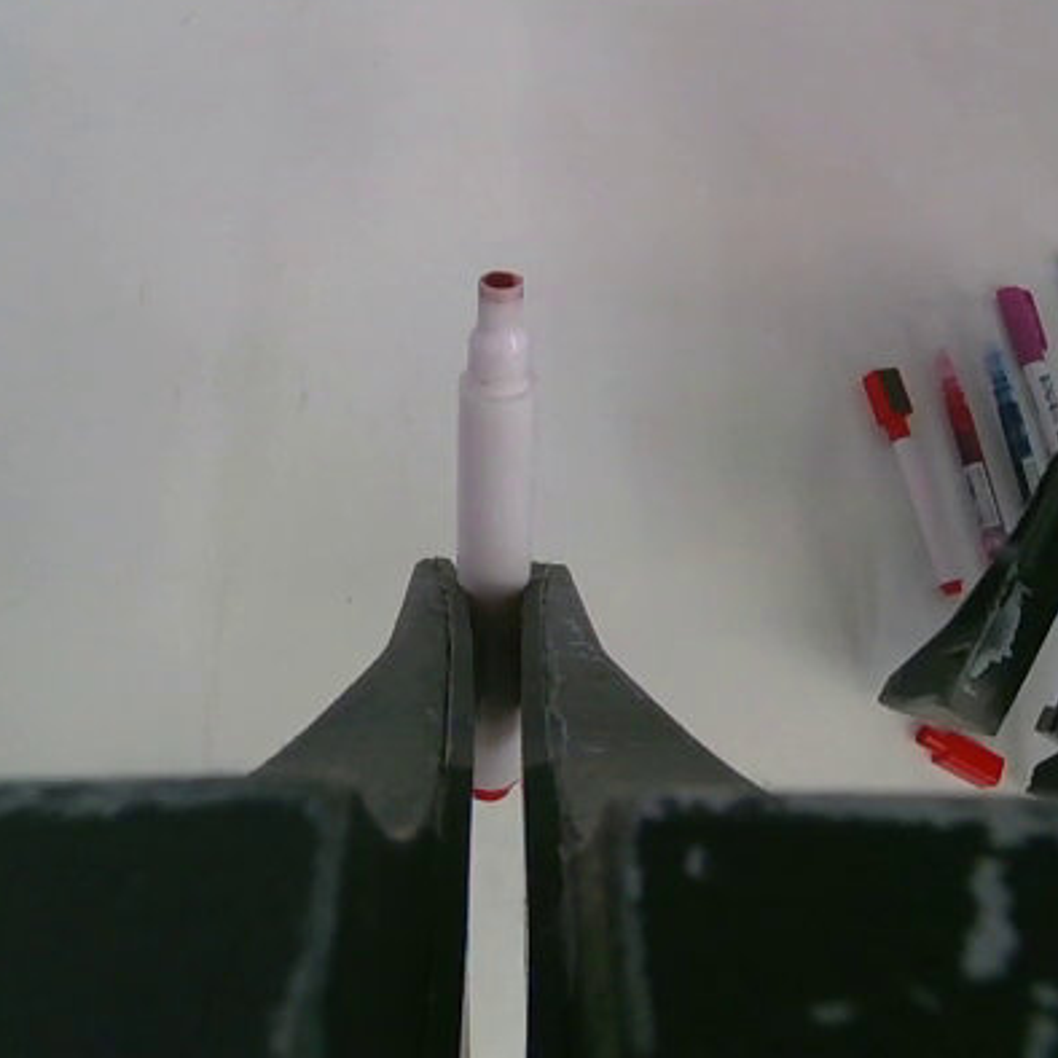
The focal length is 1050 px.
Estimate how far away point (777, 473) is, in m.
0.453
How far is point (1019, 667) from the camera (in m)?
0.343
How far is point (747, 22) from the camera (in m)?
0.548
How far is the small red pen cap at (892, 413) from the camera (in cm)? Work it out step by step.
Real size ≈ 3.1 cm
Edge pixels: (879, 372), (901, 438)
Size in the image = √((901 - 879)² + (438 - 372)²) = 70 px
Depth = focal length × real size / size in the image = 1050 × 3.1 / 70 = 46.5 cm
